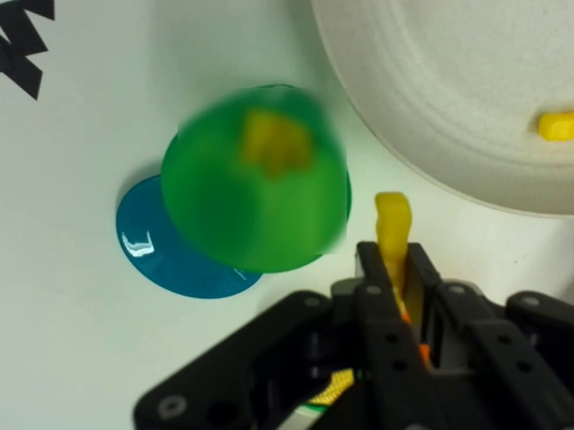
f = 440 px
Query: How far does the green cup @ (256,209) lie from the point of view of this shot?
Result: 17.6 cm
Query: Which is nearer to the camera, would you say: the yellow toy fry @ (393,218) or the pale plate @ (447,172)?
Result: The yellow toy fry
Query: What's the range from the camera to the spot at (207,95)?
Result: 23.8 cm
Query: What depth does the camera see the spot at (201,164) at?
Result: 17.2 cm
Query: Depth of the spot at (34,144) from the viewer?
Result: 26.9 cm
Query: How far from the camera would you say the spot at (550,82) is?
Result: 20.5 cm
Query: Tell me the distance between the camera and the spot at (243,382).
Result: 9.2 cm
